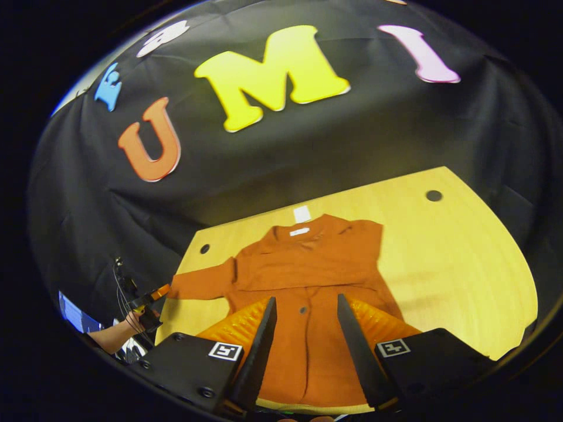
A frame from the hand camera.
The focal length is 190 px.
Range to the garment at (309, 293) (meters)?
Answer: 0.376 meters.
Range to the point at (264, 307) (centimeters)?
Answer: 12.6 centimeters.
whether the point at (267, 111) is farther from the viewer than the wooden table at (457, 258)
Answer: Yes.
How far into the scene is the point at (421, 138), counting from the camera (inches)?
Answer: 17.0 inches.
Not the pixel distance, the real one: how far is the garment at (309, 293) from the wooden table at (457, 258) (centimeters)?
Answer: 35.3 centimeters.
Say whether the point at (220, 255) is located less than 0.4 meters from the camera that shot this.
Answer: No.
